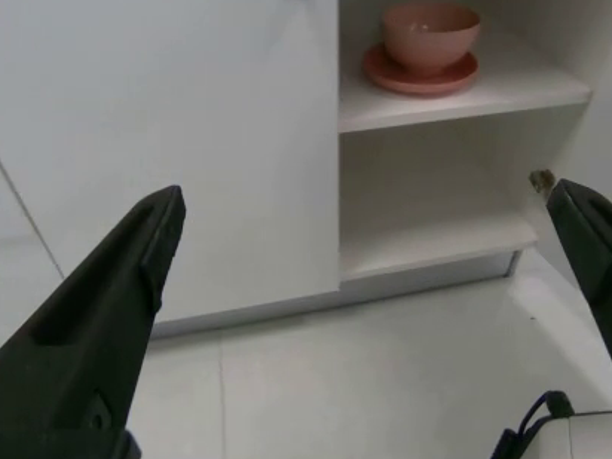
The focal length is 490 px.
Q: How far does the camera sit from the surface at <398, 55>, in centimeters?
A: 66.6 cm
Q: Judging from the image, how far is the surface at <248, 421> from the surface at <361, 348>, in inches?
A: 8.4 in
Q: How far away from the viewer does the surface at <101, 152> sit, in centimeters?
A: 55.3 cm
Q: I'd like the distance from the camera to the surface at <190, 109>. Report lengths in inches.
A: 21.1 in
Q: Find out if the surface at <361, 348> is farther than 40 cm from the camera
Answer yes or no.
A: yes
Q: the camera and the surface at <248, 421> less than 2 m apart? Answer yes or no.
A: yes
